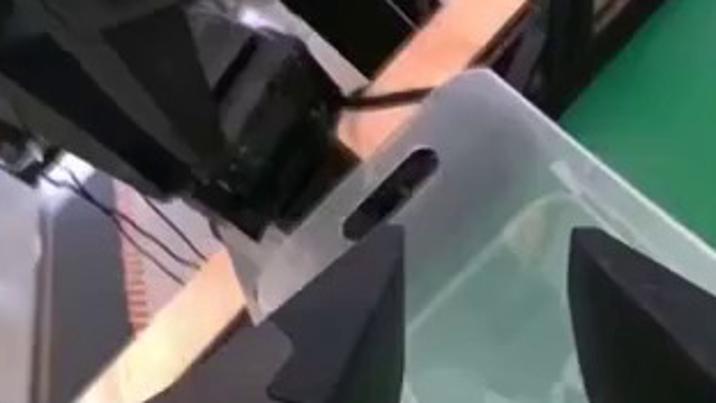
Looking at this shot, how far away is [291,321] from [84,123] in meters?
0.119

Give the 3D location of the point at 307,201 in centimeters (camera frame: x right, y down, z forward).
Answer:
(-2.4, -0.1, 37.3)

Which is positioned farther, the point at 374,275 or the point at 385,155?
the point at 385,155

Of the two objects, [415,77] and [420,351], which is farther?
[415,77]

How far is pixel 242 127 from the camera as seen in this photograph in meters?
0.331

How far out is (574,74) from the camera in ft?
1.205

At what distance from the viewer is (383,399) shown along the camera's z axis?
8.7cm

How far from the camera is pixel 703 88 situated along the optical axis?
324 millimetres

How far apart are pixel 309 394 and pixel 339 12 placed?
27.40 inches

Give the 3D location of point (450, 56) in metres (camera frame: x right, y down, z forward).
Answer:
(0.058, -0.091, 0.458)

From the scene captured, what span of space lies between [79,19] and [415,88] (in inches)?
12.61

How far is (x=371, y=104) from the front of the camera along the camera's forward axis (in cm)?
48.1

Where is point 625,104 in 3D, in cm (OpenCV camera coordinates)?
(13.1, -4.7, 35.2)

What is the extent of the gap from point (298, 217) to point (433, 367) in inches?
3.84

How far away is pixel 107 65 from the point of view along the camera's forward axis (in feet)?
0.536

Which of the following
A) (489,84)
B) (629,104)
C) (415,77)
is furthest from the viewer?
(415,77)

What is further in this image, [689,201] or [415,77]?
[415,77]

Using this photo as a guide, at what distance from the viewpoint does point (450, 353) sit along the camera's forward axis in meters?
0.348

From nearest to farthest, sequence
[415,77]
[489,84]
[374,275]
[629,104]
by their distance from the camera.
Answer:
[374,275] < [489,84] < [629,104] < [415,77]

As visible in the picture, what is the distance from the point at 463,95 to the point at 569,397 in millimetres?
127

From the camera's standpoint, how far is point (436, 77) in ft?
1.494

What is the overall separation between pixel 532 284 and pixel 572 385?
53 mm

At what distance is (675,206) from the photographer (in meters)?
0.302
